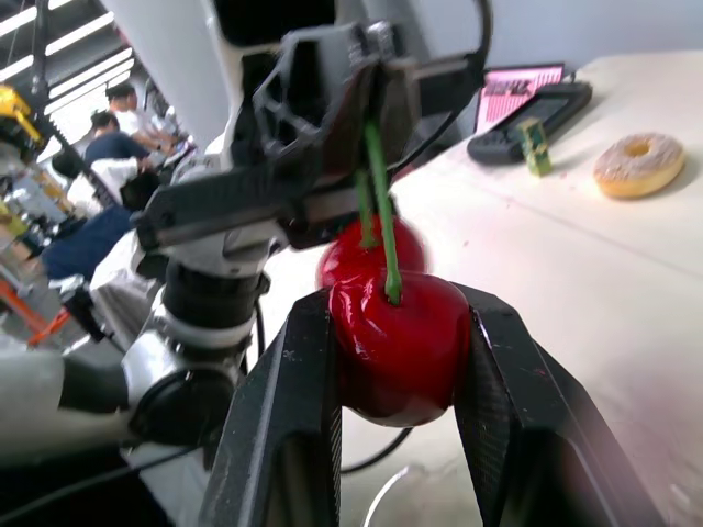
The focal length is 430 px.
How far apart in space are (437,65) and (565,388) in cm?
8.4

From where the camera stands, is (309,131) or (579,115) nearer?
(309,131)

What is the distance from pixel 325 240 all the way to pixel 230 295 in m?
0.15

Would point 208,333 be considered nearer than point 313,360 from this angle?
No

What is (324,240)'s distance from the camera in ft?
0.45

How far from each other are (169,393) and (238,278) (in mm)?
87

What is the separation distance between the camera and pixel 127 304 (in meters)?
1.04

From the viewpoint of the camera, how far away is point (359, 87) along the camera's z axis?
74 mm

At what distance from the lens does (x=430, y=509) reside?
0.28m

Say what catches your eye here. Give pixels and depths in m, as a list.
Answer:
- doughnut (642, 164): 0.418 m

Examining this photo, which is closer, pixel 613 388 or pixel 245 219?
pixel 245 219

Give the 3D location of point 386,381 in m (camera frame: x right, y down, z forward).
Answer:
(0.005, 0.020, 0.071)

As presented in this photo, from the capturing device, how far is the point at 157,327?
11.09 inches

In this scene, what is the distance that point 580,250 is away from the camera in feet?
1.34

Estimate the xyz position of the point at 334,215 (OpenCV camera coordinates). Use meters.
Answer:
(-0.005, -0.014, 0.126)

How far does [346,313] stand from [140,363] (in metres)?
0.26

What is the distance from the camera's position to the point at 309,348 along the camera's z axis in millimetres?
66

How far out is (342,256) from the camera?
0.364ft
